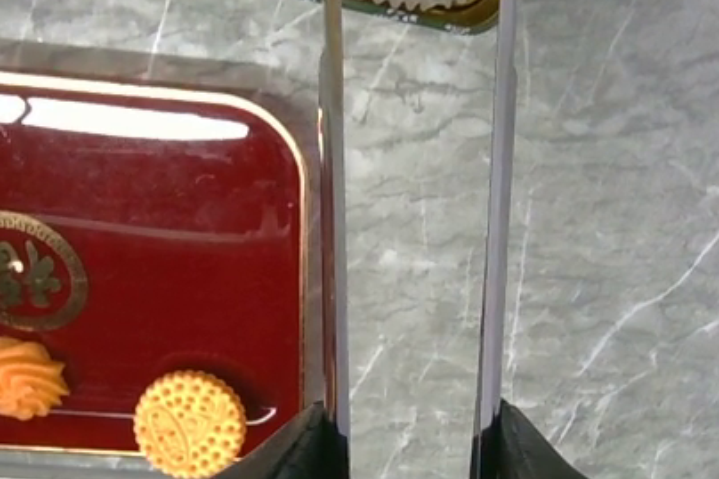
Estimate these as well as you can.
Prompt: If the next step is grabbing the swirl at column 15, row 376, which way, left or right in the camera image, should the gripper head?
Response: left

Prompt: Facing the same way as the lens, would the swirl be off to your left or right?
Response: left

